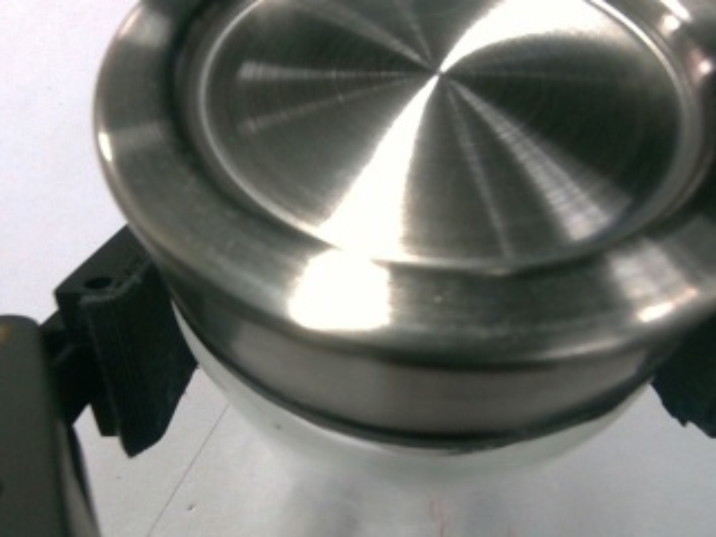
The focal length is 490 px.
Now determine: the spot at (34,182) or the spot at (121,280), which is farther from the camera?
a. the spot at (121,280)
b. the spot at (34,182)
b
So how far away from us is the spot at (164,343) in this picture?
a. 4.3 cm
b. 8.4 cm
b
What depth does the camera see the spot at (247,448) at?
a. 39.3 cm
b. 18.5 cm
b
